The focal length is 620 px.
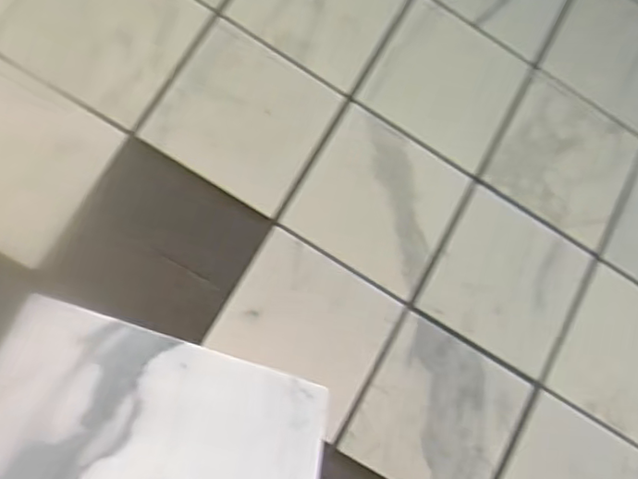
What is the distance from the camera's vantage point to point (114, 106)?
1213mm

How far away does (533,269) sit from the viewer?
1.36 meters

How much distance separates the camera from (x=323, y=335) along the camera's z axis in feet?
4.21

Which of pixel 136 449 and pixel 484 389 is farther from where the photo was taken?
pixel 484 389

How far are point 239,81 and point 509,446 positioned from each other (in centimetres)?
97.4

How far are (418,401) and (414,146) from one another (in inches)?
20.96

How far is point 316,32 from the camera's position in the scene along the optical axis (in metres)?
1.32

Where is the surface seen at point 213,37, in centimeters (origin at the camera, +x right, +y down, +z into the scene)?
(-21.6, -41.2, 127.2)

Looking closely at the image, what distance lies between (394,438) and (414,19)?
2.914 feet

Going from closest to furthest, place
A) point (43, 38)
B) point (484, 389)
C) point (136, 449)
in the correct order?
point (136, 449)
point (43, 38)
point (484, 389)

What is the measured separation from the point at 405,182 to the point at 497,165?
0.20 meters

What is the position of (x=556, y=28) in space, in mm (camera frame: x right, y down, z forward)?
(530, -472, 1394)

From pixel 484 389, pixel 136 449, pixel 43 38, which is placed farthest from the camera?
pixel 484 389

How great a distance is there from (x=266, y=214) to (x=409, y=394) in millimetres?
475

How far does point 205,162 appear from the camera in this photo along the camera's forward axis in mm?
1266

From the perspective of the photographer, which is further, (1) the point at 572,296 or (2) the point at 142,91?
(1) the point at 572,296

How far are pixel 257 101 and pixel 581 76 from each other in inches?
30.03

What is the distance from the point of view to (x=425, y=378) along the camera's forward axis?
1.30 metres

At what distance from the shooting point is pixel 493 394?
4.373 ft

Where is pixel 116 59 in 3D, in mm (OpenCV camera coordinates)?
(-395, -352, 1220)

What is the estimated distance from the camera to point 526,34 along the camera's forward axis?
4.580 ft

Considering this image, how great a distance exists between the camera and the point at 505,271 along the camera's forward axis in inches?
53.29

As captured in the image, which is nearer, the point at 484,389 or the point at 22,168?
the point at 22,168
